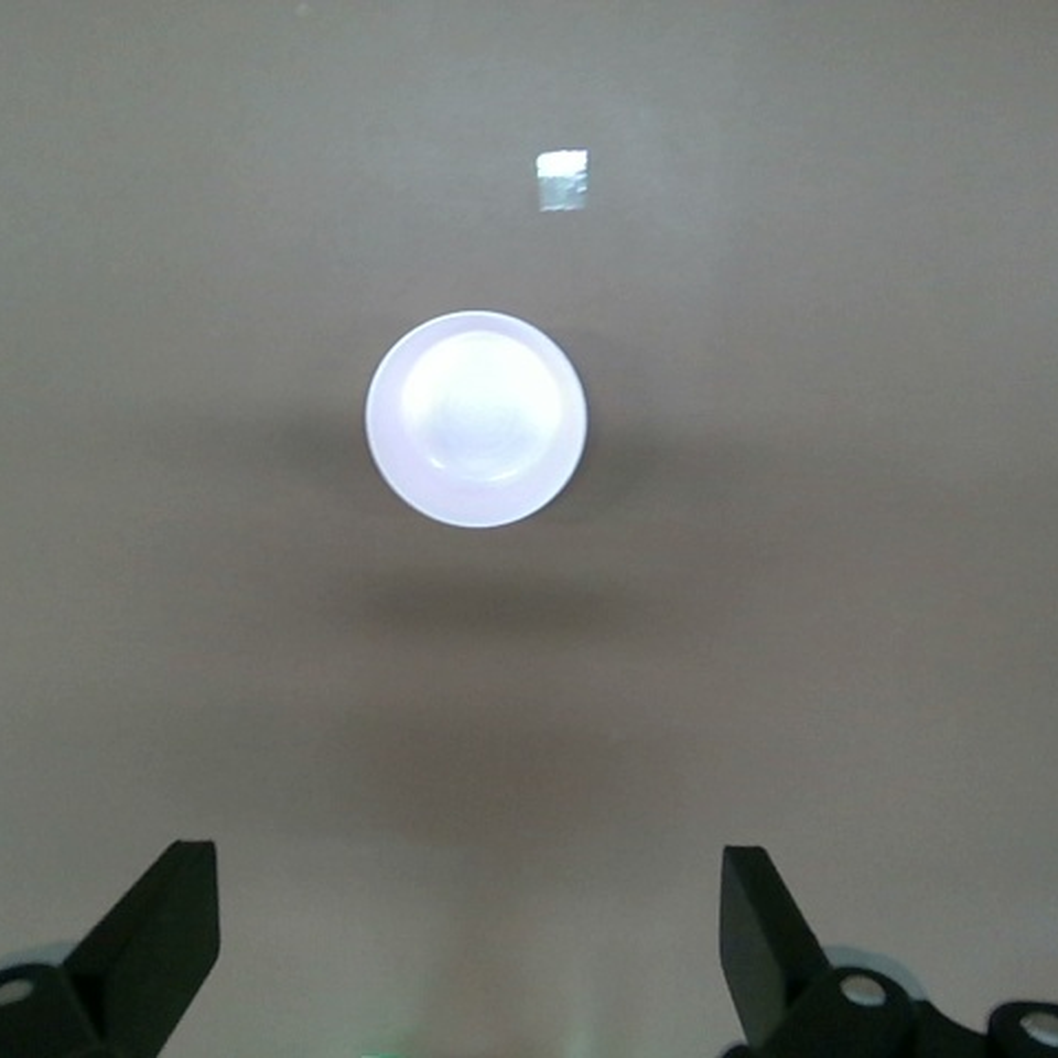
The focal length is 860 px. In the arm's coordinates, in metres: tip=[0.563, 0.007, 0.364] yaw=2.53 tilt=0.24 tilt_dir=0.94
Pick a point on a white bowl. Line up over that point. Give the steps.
White bowl: pixel (472, 417)
Where the gripper would land: (510, 445)
Error right in the image: about -0.023 m
Error up in the image: about 0.017 m
Image right, in the arm's axes = (cos(yaw), sin(yaw)) = (cos(2.53), sin(2.53)) = (-0.819, 0.574)
Image up, in the arm's axes = (-sin(yaw), cos(yaw)) = (-0.574, -0.819)
Move = error right * image right + error up * image up = -0.023 * (-0.819, 0.574) + 0.017 * (-0.574, -0.819) = (0.009, -0.027) m
Target = tip + move = (0.563, 0.007) + (0.009, -0.027) = (0.572, -0.020) m
Distance to move = sqrt(0.009^2 + (-0.027)^2) = 0.028 m
Lined up to begin with (within 0.02 m)? 0.028 >= 0.02, so no
